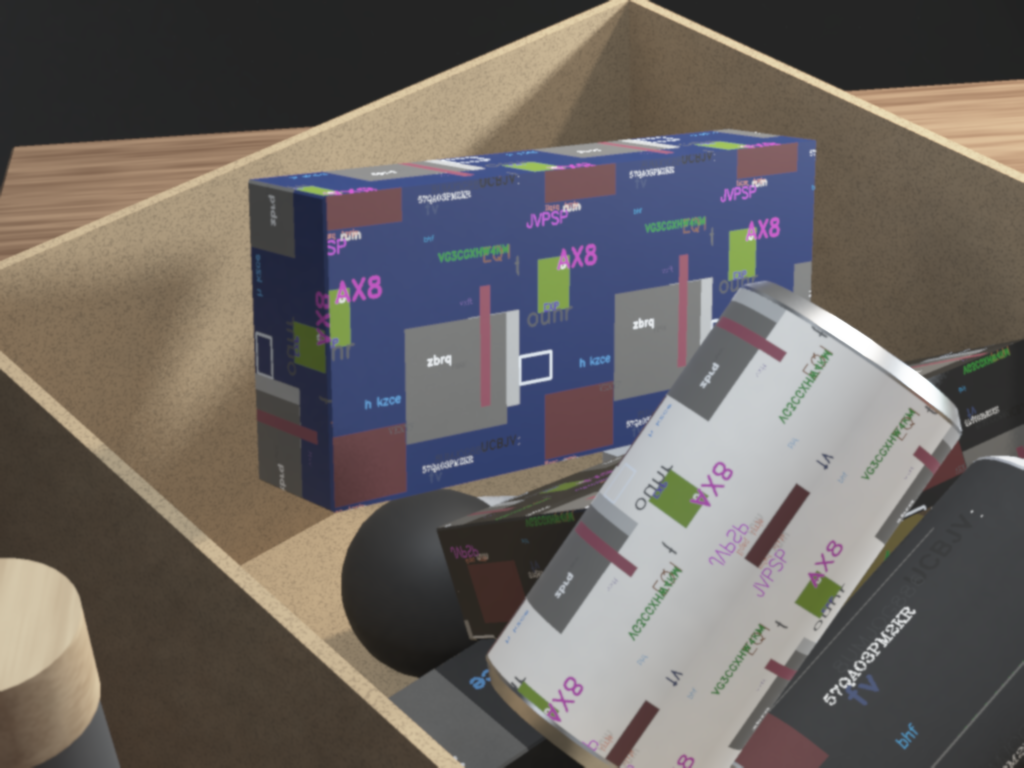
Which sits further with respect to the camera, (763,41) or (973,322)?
(763,41)

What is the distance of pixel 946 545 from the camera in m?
0.53

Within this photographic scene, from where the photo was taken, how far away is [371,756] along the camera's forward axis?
0.47 m

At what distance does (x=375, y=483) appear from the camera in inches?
20.60

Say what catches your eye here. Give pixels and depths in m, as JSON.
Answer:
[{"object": "can", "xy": [723, 540], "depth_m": 0.456}]

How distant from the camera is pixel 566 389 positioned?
560 mm

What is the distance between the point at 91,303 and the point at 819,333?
11.04 inches

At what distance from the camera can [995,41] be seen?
113.29 inches

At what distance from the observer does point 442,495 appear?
0.67 metres

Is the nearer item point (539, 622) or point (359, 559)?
point (539, 622)

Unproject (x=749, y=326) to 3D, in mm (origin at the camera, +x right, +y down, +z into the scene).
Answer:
(58, -14, 469)

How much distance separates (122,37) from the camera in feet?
9.86

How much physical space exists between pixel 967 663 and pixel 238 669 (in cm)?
19.3

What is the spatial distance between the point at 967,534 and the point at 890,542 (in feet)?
0.42

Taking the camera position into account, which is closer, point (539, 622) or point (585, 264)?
point (539, 622)

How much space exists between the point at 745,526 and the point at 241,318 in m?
0.28

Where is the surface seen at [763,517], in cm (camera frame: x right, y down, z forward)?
(5.9, 3.1, 45.5)

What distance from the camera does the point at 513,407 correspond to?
54.8 cm
